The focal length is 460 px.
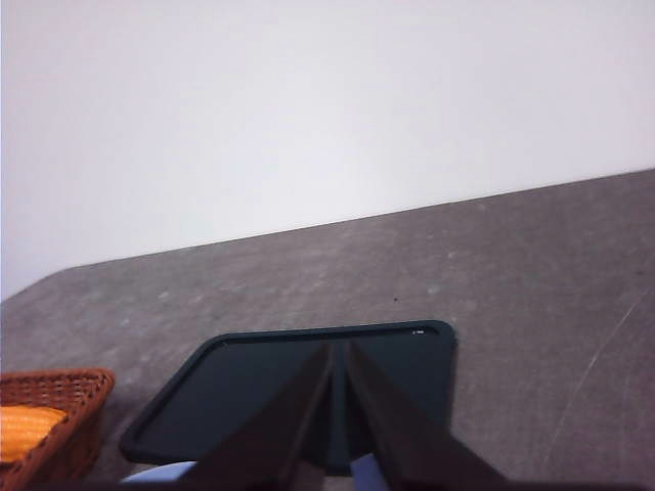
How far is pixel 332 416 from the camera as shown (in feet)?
0.352

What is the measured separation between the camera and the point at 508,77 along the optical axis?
64.5 cm

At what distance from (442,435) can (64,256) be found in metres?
1.091

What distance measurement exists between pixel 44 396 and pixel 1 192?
2.417 ft

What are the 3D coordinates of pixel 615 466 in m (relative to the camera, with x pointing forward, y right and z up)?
(0.258, 0.155, -0.124)

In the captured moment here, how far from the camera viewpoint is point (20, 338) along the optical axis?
688 mm

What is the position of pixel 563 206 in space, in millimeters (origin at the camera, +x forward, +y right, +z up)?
(608, 297, 50)

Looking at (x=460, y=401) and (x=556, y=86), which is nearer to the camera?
(x=460, y=401)

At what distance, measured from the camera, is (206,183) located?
837 mm

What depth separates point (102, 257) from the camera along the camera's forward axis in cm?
96.8

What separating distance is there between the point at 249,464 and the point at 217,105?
0.772 metres

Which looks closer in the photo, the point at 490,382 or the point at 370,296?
the point at 490,382

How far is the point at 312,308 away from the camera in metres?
0.525

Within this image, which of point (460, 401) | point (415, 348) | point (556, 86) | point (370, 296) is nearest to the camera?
point (460, 401)

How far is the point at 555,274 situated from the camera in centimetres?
45.9

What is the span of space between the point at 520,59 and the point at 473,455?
66.8cm

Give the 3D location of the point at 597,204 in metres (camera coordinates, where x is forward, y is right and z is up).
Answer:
(0.587, 0.329, 0.051)

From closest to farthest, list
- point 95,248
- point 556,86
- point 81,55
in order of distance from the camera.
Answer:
point 556,86 → point 81,55 → point 95,248

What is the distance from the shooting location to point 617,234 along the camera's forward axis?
0.499 metres

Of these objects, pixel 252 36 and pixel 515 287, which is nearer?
pixel 515 287

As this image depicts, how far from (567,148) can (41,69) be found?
0.881 m

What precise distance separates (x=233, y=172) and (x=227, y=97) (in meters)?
0.126

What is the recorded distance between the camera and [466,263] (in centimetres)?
53.2
